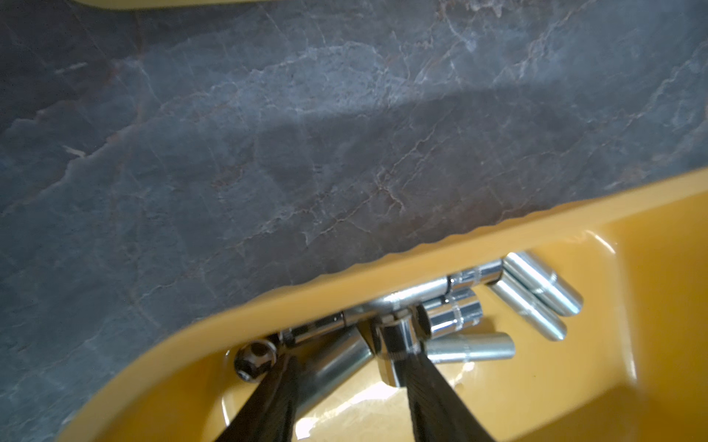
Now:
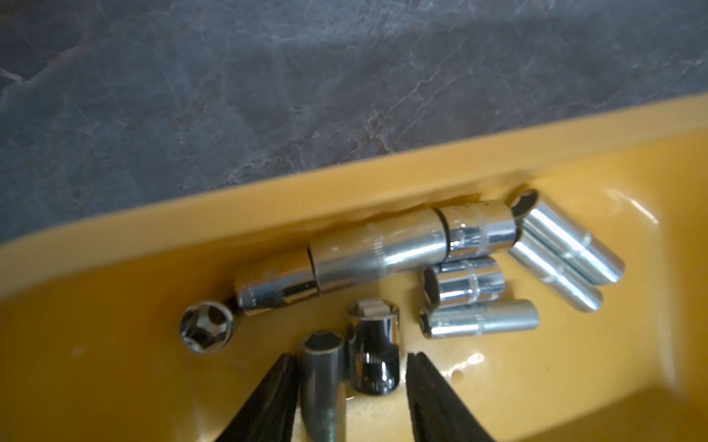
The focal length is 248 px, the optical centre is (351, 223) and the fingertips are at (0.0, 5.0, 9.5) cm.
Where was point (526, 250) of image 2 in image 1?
[506, 287]
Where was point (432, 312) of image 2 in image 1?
[427, 341]
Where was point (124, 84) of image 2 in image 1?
[172, 154]
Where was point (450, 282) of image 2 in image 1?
[439, 315]
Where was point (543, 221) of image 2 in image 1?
[519, 262]
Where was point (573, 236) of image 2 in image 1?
[543, 274]
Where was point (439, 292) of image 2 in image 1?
[430, 326]
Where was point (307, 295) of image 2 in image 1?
[335, 326]
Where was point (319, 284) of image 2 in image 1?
[346, 317]
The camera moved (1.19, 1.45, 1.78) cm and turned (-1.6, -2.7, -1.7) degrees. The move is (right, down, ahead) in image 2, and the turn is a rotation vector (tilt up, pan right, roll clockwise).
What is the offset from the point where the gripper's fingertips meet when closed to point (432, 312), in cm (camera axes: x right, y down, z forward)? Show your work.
In image 1: (427, 341)
Lens distortion: small, but non-square pixels can throw off triangulation
Depth ≈ 9.3 cm
Right of the camera ≈ 3.1 cm
Down from the camera ≈ 3.1 cm
From the fingertips = (right, down, depth) − fingertips = (3.1, 3.1, 9.3) − (0.0, 5.0, 9.5) = (3.1, -1.9, -0.2) cm
Between the fingers? maybe
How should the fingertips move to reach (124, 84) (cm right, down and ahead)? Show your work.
In image 1: (172, 154)
Lens distortion: small
Corrected for the turn = (172, 154) rotated by (1.6, 2.7, 1.7) degrees = (190, 144)
Disparity in x = 190 − 124 = 66 px
Pixels from centre = 190 − 351 = -161 px
Depth = (focal length × move right − pixels from centre × move ahead) ÷ disparity = (248 × 1.19 − (-161) × 1.78) ÷ 66 = (295.12 − (-286.58)) ÷ 66 = 581.7 ÷ 66 = 8.8 cm
Right of the camera ≈ -8.1 cm
Down from the camera ≈ -4.7 cm
From the fingertips = (right, down, depth) − fingertips = (-8.1, -4.7, 8.8) − (0.0, 5.0, 9.5) = (-8.1, -9.7, -0.7) cm
Between the fingers? no
